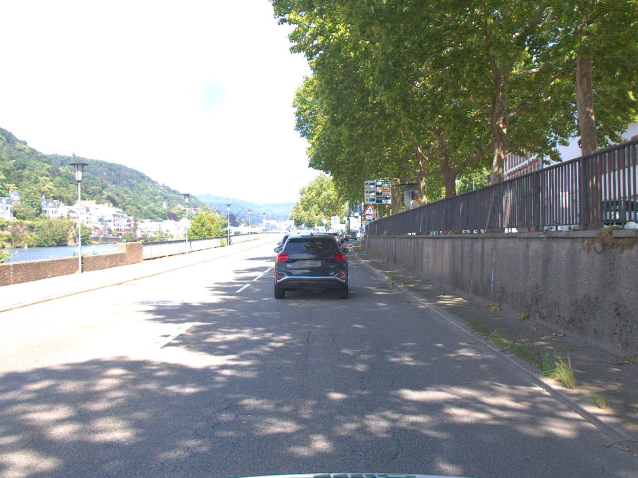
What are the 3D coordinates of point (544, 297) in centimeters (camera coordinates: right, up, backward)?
(359, -90, -1019)

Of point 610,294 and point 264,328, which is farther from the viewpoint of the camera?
point 264,328

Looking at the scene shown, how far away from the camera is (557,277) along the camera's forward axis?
965cm

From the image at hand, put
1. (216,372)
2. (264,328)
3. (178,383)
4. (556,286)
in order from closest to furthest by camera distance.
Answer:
1. (178,383)
2. (216,372)
3. (556,286)
4. (264,328)

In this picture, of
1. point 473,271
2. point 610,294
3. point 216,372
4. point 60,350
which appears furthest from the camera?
point 473,271

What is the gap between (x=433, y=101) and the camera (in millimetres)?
23727

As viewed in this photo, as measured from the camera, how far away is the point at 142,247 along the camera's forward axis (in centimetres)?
3521

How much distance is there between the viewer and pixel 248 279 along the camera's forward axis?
21942mm

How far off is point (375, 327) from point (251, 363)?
353 centimetres

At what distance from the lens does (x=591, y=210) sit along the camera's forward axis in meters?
8.84

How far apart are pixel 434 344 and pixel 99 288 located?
13.4 meters

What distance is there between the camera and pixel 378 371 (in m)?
7.20

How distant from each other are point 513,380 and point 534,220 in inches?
197

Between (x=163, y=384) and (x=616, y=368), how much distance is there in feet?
15.7

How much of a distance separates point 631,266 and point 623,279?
0.82ft

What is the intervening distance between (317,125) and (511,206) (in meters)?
35.1

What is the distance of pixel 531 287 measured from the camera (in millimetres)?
10827

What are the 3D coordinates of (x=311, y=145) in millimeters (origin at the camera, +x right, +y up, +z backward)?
(-568, 6416, -46359)

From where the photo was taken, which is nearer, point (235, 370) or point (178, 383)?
point (178, 383)

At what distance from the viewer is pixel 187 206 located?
4685 centimetres

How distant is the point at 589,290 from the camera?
851 cm

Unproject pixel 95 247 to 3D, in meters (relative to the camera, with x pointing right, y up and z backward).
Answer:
(-10.64, -0.37, -30.77)

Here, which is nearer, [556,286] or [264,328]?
[556,286]
